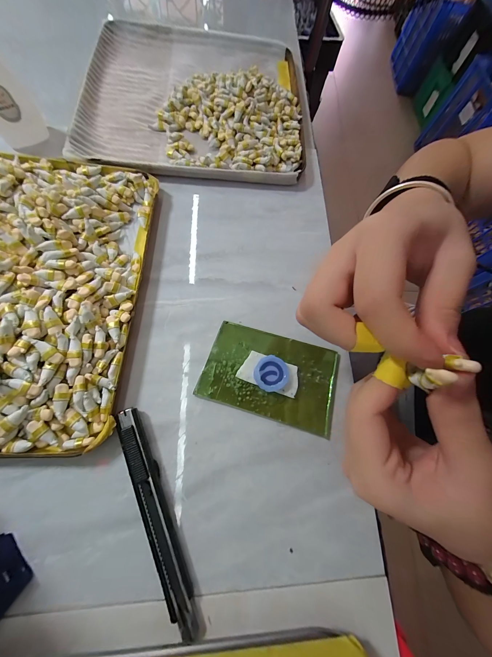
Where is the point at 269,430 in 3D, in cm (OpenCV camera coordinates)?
(1.8, 7.8, 18.2)

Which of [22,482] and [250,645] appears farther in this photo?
[22,482]

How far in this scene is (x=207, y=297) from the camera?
0.212m

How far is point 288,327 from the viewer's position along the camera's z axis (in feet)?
0.685

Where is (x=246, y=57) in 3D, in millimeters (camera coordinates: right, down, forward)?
(0, -369, 325)

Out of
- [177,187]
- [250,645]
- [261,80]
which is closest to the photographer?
[250,645]

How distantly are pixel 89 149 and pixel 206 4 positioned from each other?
0.393m

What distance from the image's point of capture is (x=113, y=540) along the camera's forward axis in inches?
5.95

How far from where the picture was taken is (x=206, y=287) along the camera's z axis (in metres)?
0.216

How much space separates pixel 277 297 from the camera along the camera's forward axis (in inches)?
8.65

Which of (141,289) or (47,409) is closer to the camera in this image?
(47,409)

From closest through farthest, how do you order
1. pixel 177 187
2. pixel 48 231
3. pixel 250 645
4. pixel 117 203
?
pixel 250 645, pixel 48 231, pixel 117 203, pixel 177 187

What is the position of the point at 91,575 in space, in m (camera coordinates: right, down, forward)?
(-0.094, 0.149, 0.145)

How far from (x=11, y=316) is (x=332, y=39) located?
5.541ft

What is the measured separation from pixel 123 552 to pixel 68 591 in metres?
0.034

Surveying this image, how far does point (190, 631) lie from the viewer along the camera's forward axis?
13.8cm

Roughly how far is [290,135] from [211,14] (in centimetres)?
34.7

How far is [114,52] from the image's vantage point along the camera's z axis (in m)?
0.292

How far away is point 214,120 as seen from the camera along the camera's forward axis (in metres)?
0.261

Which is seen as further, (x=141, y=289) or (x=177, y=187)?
(x=177, y=187)

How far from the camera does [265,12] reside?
1.267 feet

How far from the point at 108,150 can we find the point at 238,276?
0.636ft

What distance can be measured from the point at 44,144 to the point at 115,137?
2.83 inches
